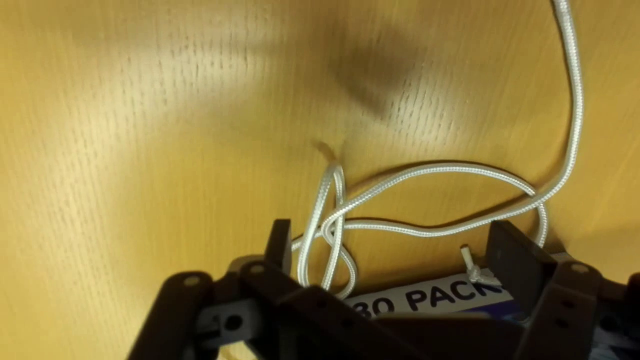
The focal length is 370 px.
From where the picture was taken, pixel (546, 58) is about 22.7 centimetres away.
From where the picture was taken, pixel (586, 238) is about 29.9 centimetres away.
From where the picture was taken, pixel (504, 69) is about 22.9 centimetres away.
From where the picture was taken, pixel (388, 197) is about 26.8 centimetres away.
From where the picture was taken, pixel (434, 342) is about 8.7 centimetres away.
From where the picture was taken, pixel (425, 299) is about 28.5 centimetres away.
